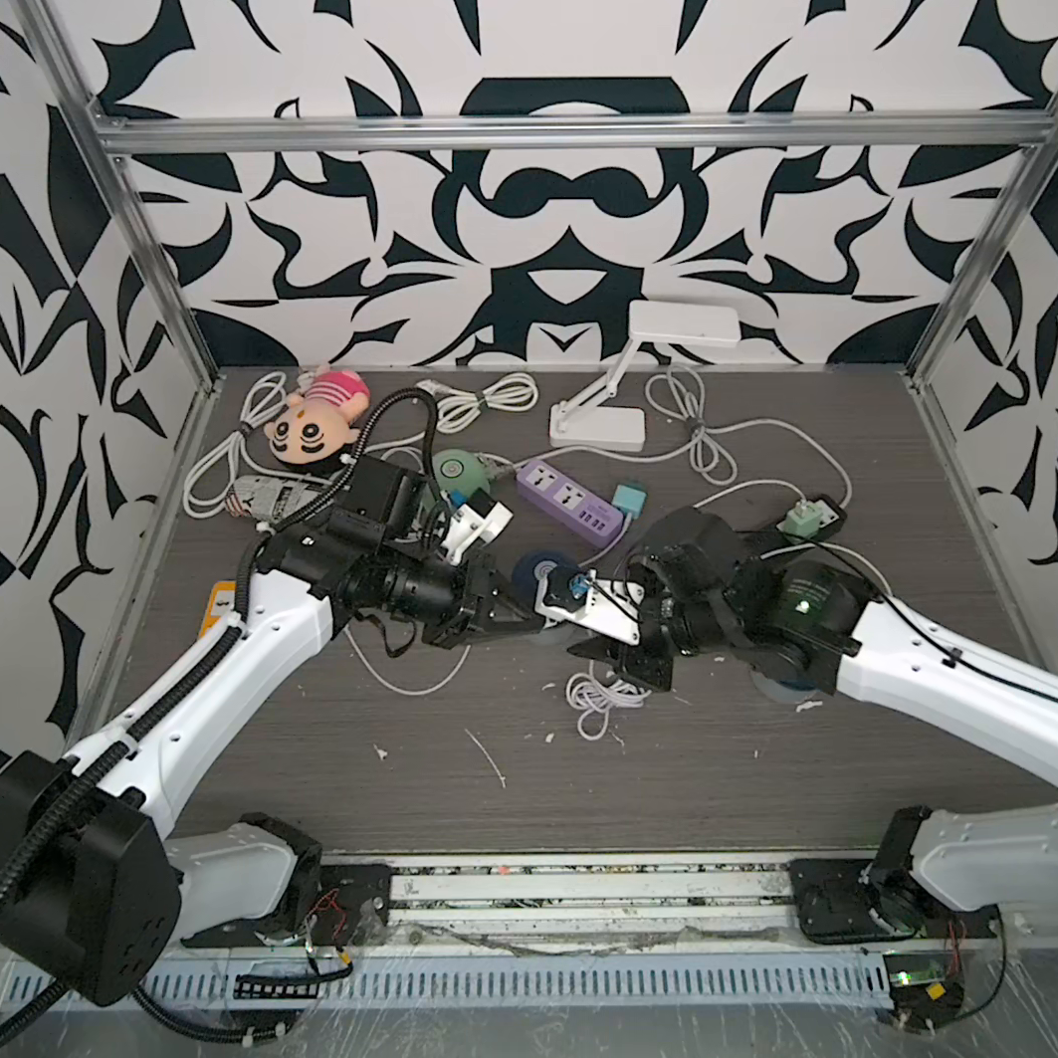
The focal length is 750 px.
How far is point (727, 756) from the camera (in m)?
0.847
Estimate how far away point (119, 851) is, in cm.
38.8
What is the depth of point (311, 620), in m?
0.533
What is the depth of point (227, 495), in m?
1.046
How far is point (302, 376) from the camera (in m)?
1.165
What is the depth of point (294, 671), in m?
0.541
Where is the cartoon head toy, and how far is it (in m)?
(324, 408), 1.068 m
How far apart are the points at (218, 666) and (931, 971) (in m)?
0.723
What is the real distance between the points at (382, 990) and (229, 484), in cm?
64.5
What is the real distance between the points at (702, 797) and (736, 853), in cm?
6.2
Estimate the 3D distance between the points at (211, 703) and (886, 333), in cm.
112.4
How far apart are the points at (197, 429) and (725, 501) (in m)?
0.830
